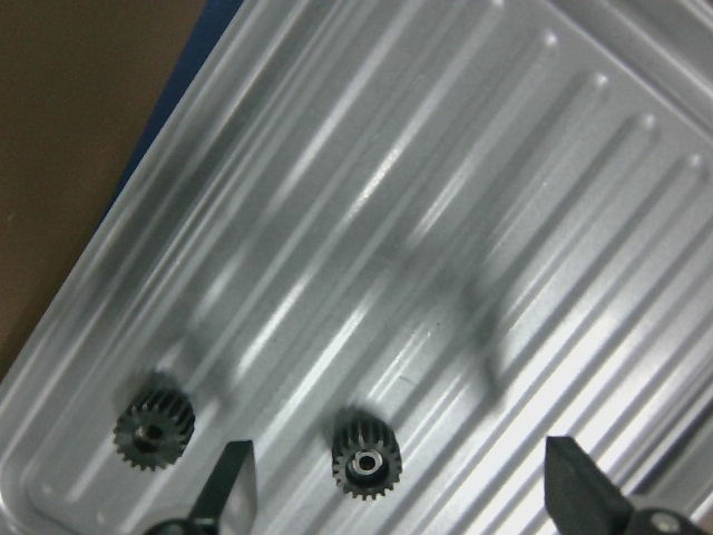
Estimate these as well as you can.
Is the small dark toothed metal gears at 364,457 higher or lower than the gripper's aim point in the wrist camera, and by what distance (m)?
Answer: 0.002 m down
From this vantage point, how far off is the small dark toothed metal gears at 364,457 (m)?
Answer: 0.162 m
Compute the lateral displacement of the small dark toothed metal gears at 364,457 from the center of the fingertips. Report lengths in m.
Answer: 0.010 m to the left
